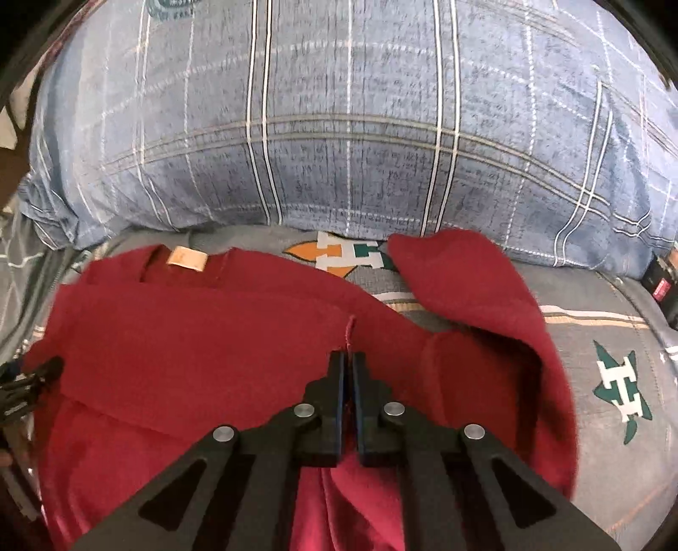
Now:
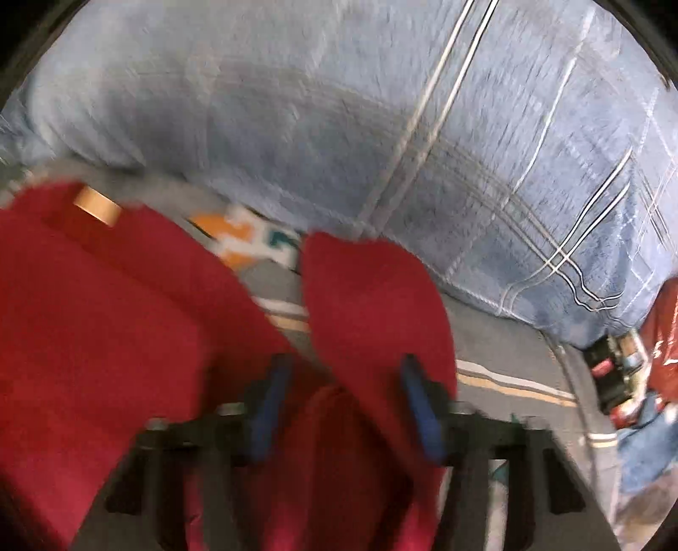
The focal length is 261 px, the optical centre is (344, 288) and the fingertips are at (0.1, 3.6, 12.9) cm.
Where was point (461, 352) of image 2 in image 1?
[538, 300]
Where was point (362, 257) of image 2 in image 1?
[436, 244]
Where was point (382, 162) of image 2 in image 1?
[426, 164]
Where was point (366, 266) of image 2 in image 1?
[440, 250]
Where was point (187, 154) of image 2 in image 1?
[260, 201]
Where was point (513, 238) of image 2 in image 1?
[545, 193]
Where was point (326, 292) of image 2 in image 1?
[421, 275]
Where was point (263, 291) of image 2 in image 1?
[369, 288]
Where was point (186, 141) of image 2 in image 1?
[256, 191]
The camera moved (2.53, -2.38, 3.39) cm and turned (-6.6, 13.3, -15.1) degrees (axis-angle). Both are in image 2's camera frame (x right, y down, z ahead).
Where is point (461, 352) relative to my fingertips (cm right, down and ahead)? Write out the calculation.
In image 1: (538, 300)
Lens distortion: too large to triangulate
Depth by eye ≈ 17.6 cm
Right of the camera ≈ 8.7 cm
Down from the camera ≈ 4.7 cm
Offset = (right, down, depth) - fingertips = (8.7, 4.7, 17.6) - (0.1, 3.6, 12.9) = (8.6, 1.1, 4.7) cm
If I closed now, would that point be between the fingertips? no
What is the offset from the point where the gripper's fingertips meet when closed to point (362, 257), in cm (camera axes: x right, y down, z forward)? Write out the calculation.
In image 1: (436, 244)
Lens distortion: small
Without the rotation = (436, 244) rotated by (6.6, -13.3, 15.1) degrees = (385, 233)
Shift in y = 233 - 257 = -24 px
Pixels from centre = 233 - 288 = -55 px
Depth = (focal length × move down - pixels from centre × move ahead) / shift = (261 × (-2.38) - (-55) × 3.39) / (-24) = (-621.18 - (-186.45)) / (-24) = -434.73 / (-24) = 18.1 cm
Right of the camera = (x - centre x) × depth / focal length = (362 - 344) × 18.1 / 261 = 1.2 cm
Down from the camera = (y - centre y) × depth / focal length = (257 - 288) × 18.1 / 261 = -2.1 cm
Offset = (right, down, depth) - fingertips = (1.2, -2.1, 18.1) - (0.1, 3.6, 12.9) = (1.1, -5.7, 5.2) cm
If I closed now, would that point be between the fingertips? no
